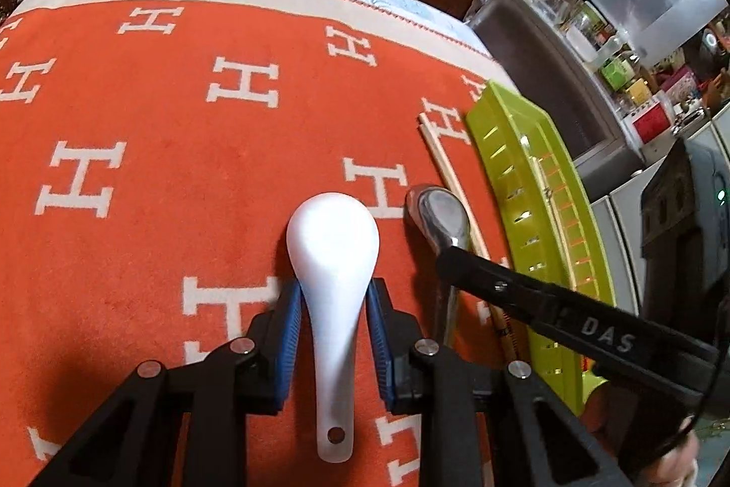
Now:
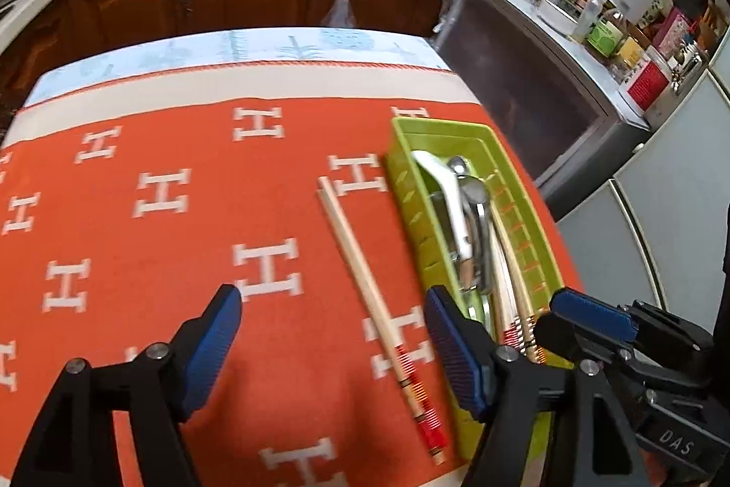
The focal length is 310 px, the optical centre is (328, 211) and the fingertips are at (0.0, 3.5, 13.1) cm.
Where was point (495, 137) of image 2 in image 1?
[552, 126]
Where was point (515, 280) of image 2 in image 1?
[564, 251]
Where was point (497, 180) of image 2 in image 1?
[551, 162]
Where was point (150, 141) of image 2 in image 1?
[224, 29]
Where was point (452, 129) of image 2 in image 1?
[521, 108]
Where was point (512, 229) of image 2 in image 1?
[561, 207]
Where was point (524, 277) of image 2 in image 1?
[570, 250]
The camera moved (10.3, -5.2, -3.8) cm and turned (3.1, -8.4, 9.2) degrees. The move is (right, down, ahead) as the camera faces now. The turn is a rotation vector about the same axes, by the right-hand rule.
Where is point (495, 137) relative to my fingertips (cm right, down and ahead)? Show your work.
Same point in image 1: (552, 126)
Lens distortion: too large to triangulate
Estimated depth ≈ 28.0 cm
Right of the camera ≈ 17.2 cm
Down from the camera ≈ -7.6 cm
Offset = (right, down, depth) - fingertips = (17.2, -7.6, 28.0) - (0.0, 3.5, 13.1) = (17.2, -11.1, 14.9) cm
Between the fingers? no
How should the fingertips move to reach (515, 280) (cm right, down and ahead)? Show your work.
Same point in image 1: (564, 251)
Lens distortion: too large to triangulate
Estimated depth ≈ 24.1 cm
Right of the camera ≈ 17.1 cm
Down from the camera ≈ 6.3 cm
Offset = (right, down, depth) - fingertips = (17.1, 6.3, 24.1) - (0.0, 3.5, 13.1) = (17.1, 2.8, 11.0) cm
Between the fingers? no
